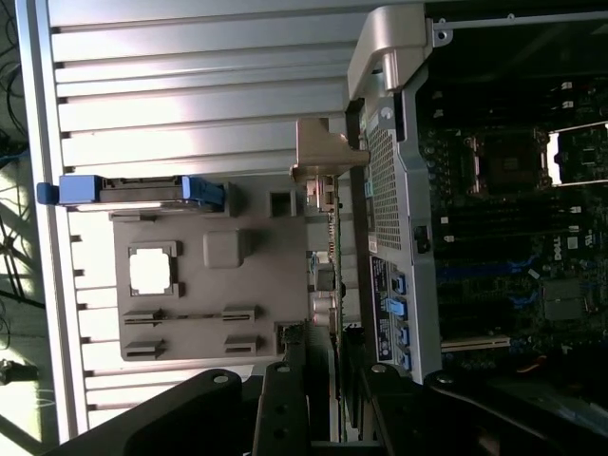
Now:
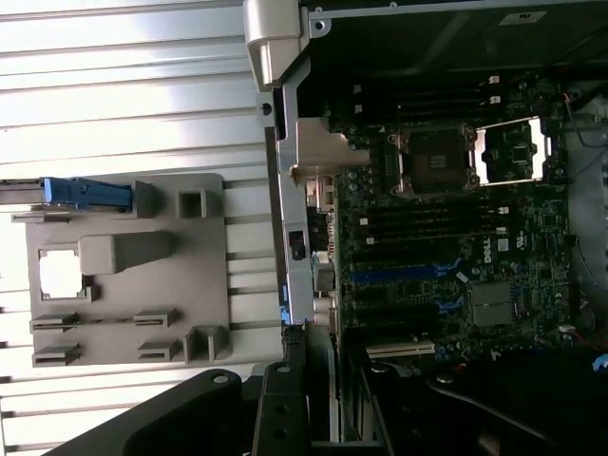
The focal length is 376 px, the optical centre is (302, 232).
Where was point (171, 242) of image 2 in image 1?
[253, 241]
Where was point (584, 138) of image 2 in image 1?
out of view
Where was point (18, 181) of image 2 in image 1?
[152, 180]
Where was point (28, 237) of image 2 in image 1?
[116, 236]
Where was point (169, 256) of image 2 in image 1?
[251, 254]
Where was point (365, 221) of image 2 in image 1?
[445, 220]
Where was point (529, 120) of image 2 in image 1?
[604, 124]
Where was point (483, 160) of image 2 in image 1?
[555, 161]
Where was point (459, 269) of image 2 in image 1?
[531, 266]
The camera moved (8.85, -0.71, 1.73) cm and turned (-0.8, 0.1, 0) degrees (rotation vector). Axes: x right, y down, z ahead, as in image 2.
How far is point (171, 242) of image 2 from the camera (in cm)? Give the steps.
In image 1: (253, 241)
Lens distortion: small
Without the rotation = (253, 241) rotated by (0.8, -0.1, 0) degrees = (252, 236)
Shift in x = 252 - 171 = 81 px
Pixels from centre = 252 - 302 = -50 px
Depth = (focal length × move right - pixels from centre × move ahead) / shift = (376 × 8.85 - (-50) × 1.73) / 81 = (3327.6 - (-86.5)) / 81 = 3414.1 / 81 = 42.1 cm
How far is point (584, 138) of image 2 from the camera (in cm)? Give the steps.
In image 1: out of view, so can't triangulate
Estimated depth ≈ 41.5 cm
